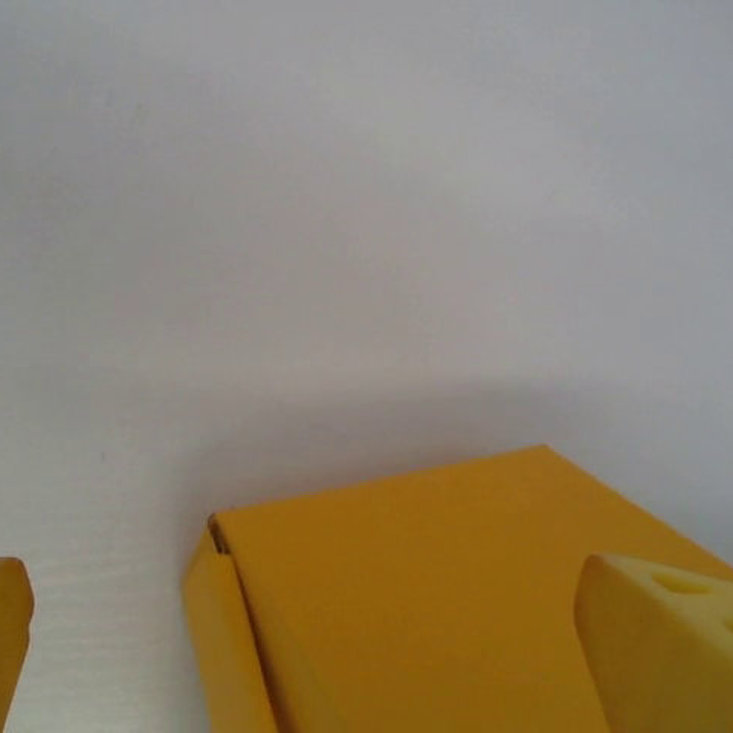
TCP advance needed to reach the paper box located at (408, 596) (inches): 1.8
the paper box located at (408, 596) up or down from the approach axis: down
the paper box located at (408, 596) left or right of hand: right
